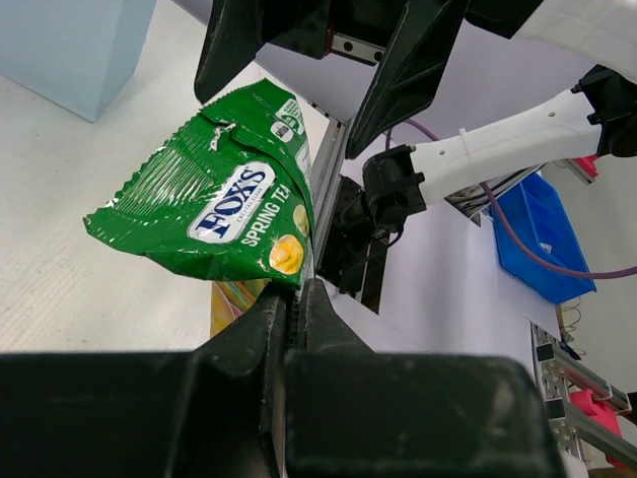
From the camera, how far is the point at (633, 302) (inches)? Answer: It's 78.5 in away.
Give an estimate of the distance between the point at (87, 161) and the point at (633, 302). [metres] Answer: About 2.445 m, straight-line.
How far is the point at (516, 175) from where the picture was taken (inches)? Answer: 29.5 in.
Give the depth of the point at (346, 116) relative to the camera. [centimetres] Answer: Around 78.4 cm.
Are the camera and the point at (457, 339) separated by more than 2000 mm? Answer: No
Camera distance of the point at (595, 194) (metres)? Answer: Around 2.562 m.
